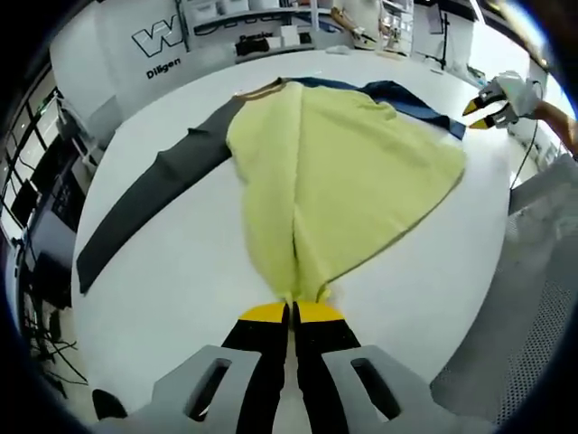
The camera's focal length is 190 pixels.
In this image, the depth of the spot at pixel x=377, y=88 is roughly 0.303 meters.
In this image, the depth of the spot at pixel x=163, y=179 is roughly 0.223 meters.
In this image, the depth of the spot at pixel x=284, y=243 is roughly 0.140 meters.
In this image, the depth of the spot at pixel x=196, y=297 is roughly 0.132 meters.
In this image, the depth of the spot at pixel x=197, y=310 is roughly 0.126 meters.
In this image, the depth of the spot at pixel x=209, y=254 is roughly 0.154 meters.
